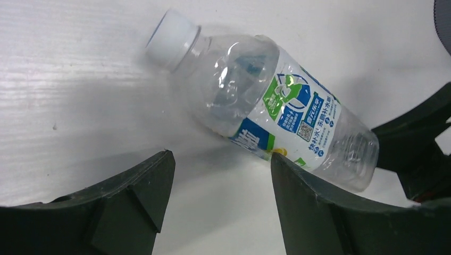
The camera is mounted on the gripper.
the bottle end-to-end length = 20 centimetres
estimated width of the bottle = 7 centimetres
